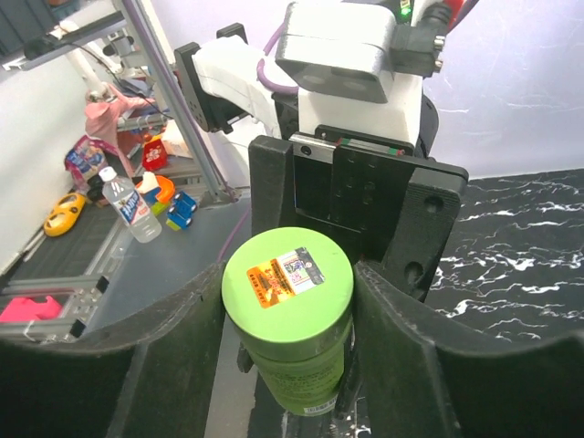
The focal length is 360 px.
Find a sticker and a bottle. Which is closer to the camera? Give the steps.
Sticker: pixel (290, 274), depth: about 13.3 cm
Bottle: pixel (120, 192), depth: about 77.7 cm
Compare the depths: 13.3 < 77.7
Closer to the camera: sticker
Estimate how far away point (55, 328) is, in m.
0.713
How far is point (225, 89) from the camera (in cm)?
40.5
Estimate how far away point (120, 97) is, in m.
1.305
